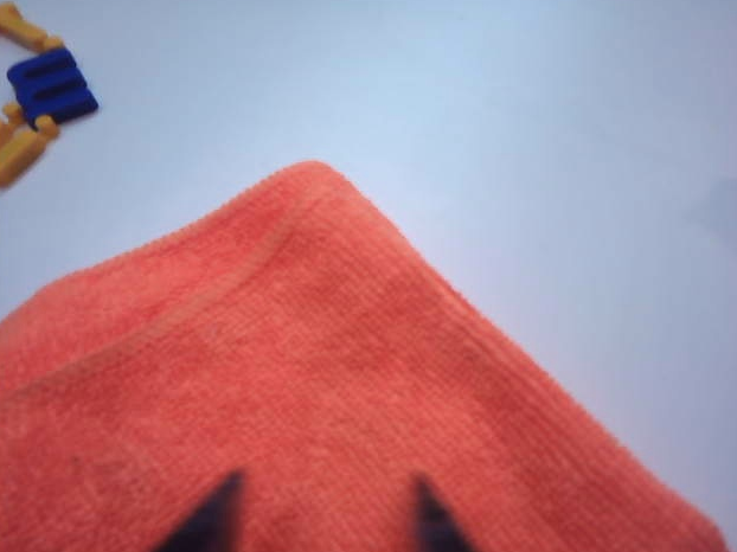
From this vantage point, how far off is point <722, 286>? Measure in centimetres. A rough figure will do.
15

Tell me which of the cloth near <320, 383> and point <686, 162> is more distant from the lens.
point <686, 162>

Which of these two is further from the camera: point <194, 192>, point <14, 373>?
point <194, 192>

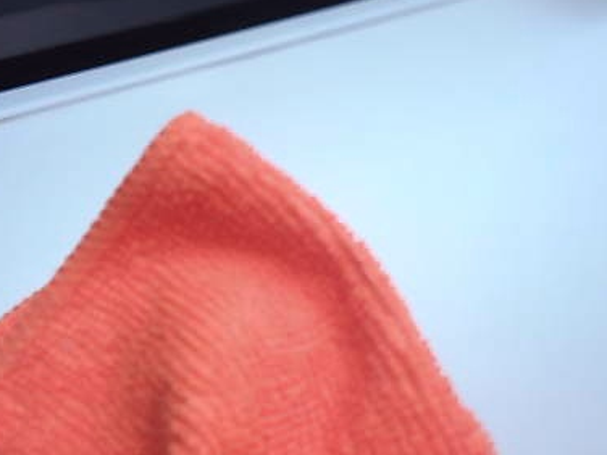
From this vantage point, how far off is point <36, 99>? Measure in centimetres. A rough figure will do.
29

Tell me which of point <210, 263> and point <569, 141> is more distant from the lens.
point <569, 141>

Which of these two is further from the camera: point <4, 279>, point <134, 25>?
point <134, 25>

